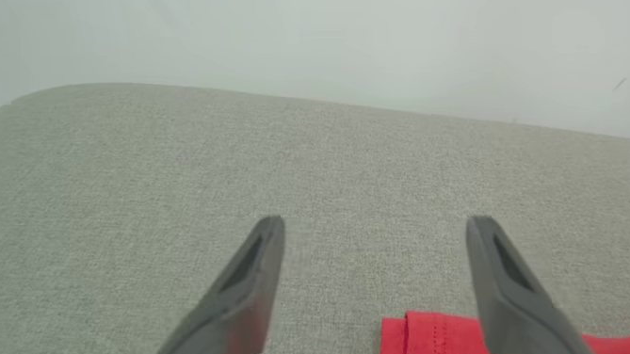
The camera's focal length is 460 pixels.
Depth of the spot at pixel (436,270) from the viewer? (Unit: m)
0.241
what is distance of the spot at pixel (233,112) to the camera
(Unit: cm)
38.7
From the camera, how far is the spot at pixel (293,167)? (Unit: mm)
316
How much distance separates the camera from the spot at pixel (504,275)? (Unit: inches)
3.2
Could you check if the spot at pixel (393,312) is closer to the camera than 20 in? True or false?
True.
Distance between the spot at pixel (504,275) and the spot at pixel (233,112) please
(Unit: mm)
330
